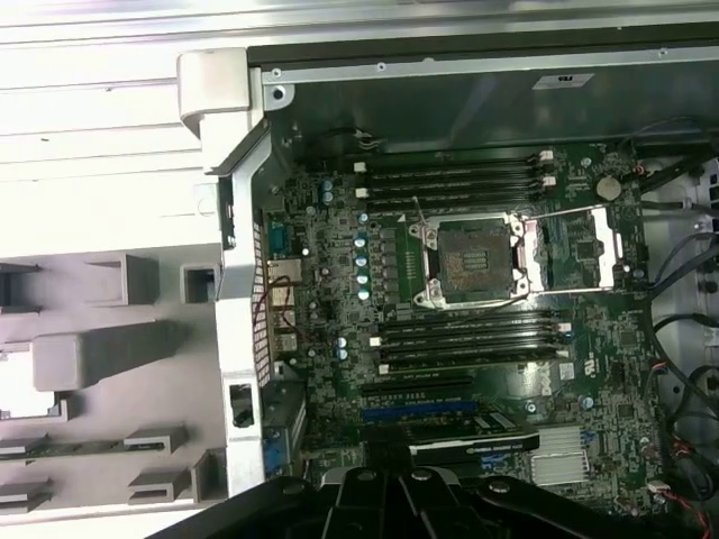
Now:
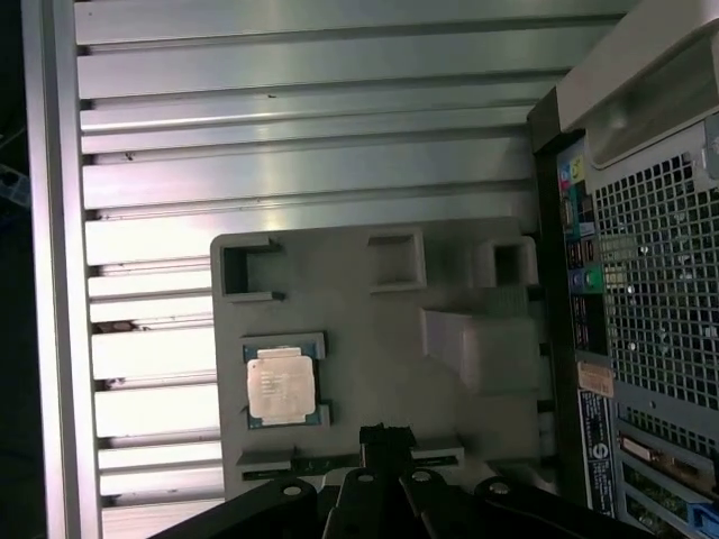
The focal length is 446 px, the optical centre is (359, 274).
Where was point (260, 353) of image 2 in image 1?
[10, 356]
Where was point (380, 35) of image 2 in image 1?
[131, 89]
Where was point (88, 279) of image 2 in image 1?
out of view
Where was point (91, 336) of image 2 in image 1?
out of view
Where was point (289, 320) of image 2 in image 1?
[44, 329]
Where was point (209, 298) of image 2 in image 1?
out of view
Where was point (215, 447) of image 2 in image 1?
out of view
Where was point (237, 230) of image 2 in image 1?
[7, 254]
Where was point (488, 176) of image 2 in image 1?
hidden
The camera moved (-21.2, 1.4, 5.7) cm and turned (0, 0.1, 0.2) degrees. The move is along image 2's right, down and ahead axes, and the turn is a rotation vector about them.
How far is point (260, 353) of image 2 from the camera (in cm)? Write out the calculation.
Same point in image 1: (10, 356)
Lens distortion: small
Corrected for the turn = (10, 356) rotated by (0, -0.1, -0.2) degrees = (9, 357)
Parallax in x = 9 - 260 = -251 px
Pixels from centre = 9 - 359 = -350 px
Depth = (focal length * move right - pixels from centre * move ahead) / parallax = (446 * (-21.2) - (-350) * 5.7) / (-251) = (-9455.2 - (-1995)) / (-251) = -7460.2 / (-251) = 29.7 cm
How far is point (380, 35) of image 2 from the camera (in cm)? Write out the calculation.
Same point in image 1: (131, 89)
Lens distortion: small
Corrected for the turn = (131, 89) rotated by (0, -0.1, -0.2) degrees = (129, 90)
Parallax in x = 129 - 380 = -251 px
Pixels from centre = 129 - 359 = -230 px
Depth = (focal length * move right - pixels from centre * move ahead) / parallax = (446 * (-21.2) - (-230) * 5.7) / (-251) = (-9455.2 - (-1311)) / (-251) = -8144.2 / (-251) = 32.4 cm
